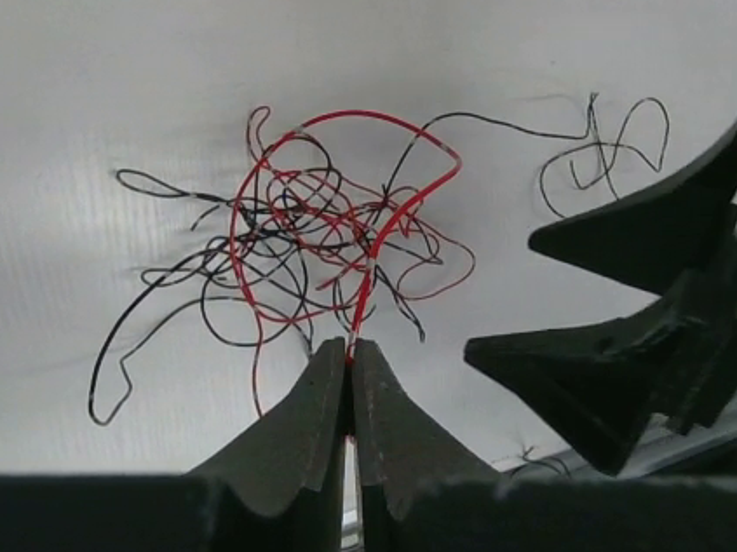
### checking depth order, pixel (588,448) or pixel (490,82) nearer the camera?
pixel (588,448)

### For pixel (544,228) and pixel (532,399), which is farther from the camera?
pixel (544,228)

### camera to pixel (54,394) distance pls
Answer in centimetres.
32.5

### Distance of pixel (154,504) from the lens? Answer in centimetres.
3.1

### How far is pixel (56,6) from where the picture was taken? Answer in centimetres.
31.0

